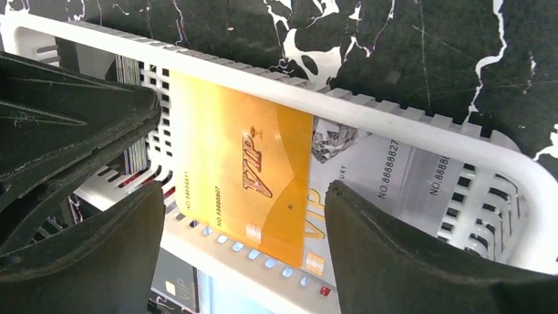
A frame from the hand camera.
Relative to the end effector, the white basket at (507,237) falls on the right.
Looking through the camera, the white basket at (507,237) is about 0.129 metres away.
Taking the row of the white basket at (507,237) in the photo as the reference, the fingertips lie above it.
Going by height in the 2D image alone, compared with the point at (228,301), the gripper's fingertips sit higher.
